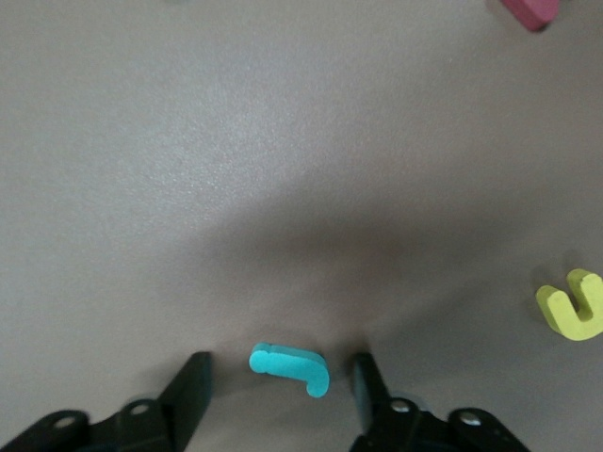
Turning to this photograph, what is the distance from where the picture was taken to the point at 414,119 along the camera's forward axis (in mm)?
143

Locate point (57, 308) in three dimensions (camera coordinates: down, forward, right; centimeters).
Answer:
(3.2, 14.8, -10.1)

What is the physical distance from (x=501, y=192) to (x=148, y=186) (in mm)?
141

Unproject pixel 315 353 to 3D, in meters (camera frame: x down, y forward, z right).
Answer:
(0.051, 0.151, 0.004)

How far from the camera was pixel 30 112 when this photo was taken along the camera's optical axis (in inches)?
5.53

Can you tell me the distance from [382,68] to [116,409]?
0.177m

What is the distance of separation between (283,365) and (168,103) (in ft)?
0.369

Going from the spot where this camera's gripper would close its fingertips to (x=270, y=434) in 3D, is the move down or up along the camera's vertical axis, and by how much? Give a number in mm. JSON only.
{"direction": "down", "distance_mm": 25}

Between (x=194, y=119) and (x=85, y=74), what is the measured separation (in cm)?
4.5

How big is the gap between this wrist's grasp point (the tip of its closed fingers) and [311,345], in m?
0.024

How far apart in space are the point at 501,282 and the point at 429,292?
30 millimetres

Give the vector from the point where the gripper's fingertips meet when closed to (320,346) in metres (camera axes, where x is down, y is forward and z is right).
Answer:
(-0.014, -0.013, 0.017)

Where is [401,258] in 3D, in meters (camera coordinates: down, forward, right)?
(0.012, 0.148, 0.040)

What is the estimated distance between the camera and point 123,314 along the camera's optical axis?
148mm

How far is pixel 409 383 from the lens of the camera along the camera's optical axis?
0.153 meters

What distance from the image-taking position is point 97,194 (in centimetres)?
14.4

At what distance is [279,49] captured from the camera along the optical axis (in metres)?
0.139

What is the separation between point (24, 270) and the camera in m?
0.146

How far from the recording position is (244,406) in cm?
15.3

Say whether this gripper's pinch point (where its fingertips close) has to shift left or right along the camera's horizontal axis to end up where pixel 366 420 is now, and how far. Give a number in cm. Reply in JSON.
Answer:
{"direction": "right", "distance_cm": 3.1}

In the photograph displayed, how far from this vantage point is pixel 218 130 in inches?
5.59

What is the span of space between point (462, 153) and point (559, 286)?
0.229 feet
